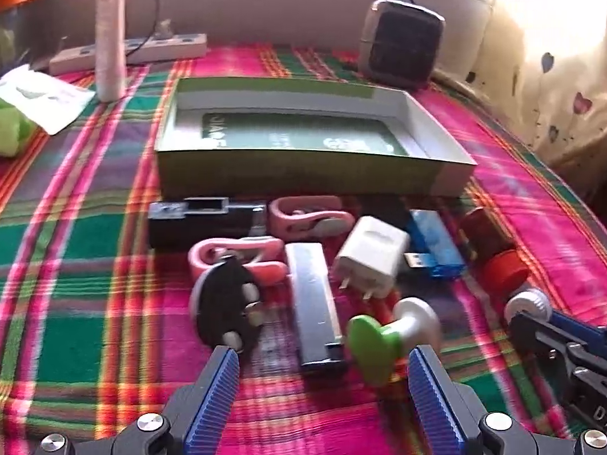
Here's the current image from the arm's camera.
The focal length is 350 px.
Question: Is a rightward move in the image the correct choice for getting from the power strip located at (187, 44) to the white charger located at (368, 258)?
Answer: yes

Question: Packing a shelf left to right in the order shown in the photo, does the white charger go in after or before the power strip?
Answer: after

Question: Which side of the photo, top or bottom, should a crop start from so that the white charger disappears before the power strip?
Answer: bottom

